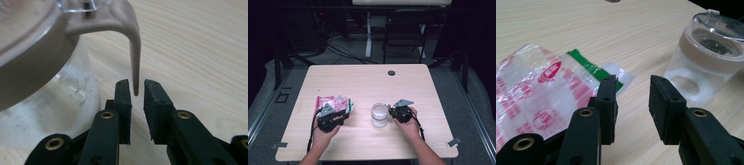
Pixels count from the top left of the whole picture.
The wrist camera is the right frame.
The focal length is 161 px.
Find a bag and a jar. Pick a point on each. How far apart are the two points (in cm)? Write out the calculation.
Bag: at (521, 100), depth ~ 15.3 cm
Jar: at (710, 63), depth ~ 17.6 cm
Offset across the image ~ 19.8 cm
Depth offset = 17.6 - 15.3 = 2.3 cm
Total distance = sqrt(offset across the image**2 + depth offset**2) = sqrt(19.8**2 + 2.3**2) = 19.9 cm
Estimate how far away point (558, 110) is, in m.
0.142
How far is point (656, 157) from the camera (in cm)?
18.3
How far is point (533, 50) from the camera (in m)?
0.169
